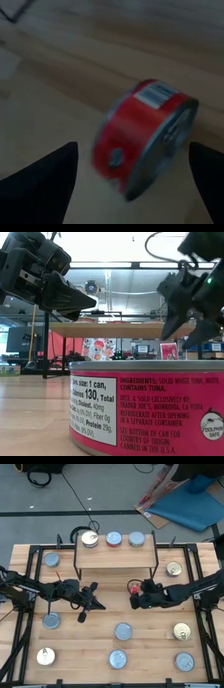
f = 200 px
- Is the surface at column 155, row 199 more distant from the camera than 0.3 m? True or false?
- False
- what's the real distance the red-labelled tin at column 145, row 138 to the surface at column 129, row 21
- About 0.197 m
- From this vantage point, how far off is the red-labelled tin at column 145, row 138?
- About 0.113 m
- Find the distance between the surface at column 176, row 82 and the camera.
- About 0.208 m
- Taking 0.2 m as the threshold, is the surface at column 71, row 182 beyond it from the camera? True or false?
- False
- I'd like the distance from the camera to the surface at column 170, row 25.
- About 0.239 m
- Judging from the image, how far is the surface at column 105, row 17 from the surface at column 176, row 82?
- About 0.141 m
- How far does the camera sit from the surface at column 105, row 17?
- About 0.275 m
